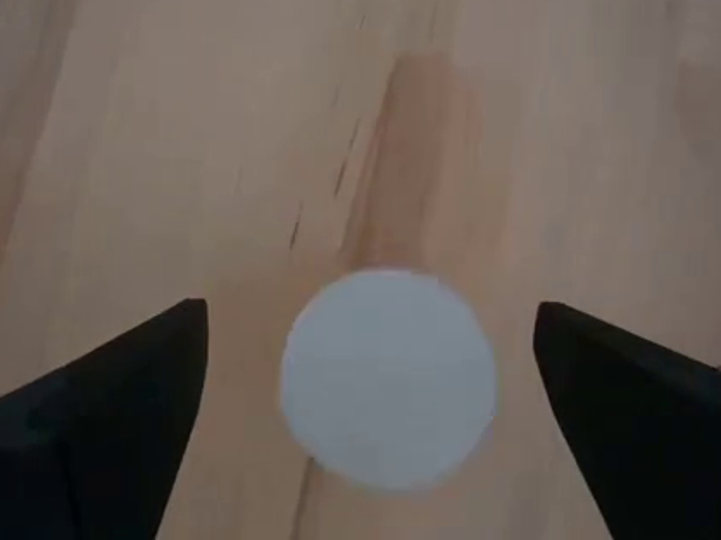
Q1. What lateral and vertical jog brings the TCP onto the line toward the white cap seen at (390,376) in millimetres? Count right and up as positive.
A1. +1, -5

